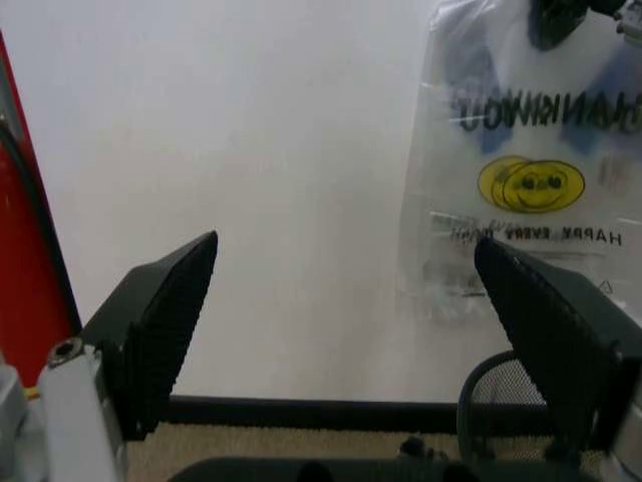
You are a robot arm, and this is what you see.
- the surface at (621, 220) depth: 49.0 cm.
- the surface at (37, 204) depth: 56.0 cm.
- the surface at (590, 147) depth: 46.5 cm.
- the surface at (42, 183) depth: 54.2 cm.
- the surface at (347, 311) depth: 56.8 cm.
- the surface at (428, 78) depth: 45.5 cm.
